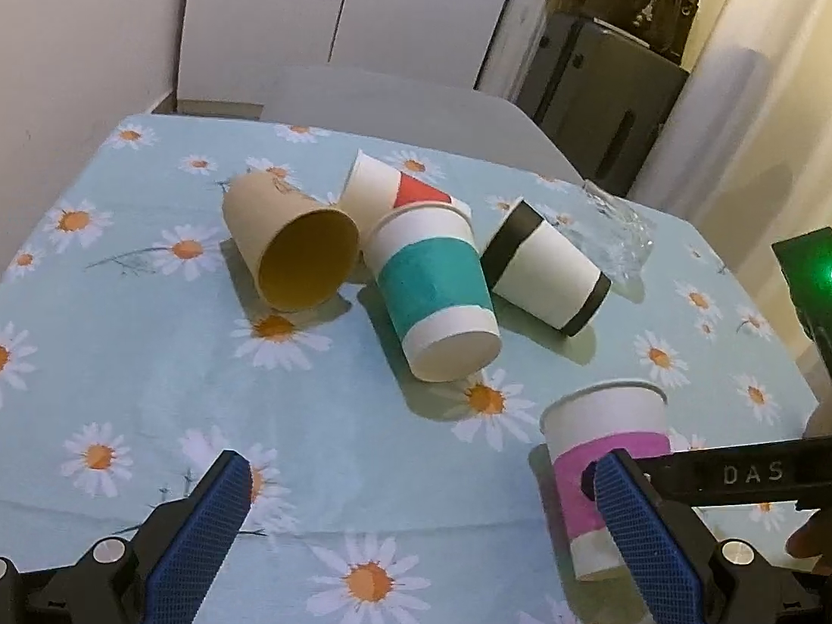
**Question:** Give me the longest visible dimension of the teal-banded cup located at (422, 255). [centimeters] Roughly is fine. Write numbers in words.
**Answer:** eleven centimetres

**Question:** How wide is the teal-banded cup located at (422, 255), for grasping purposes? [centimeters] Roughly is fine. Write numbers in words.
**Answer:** six centimetres

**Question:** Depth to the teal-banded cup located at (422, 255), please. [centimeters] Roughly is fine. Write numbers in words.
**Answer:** twenty-six centimetres

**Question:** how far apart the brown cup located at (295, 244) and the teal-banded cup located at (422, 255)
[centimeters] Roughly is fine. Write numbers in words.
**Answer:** eight centimetres

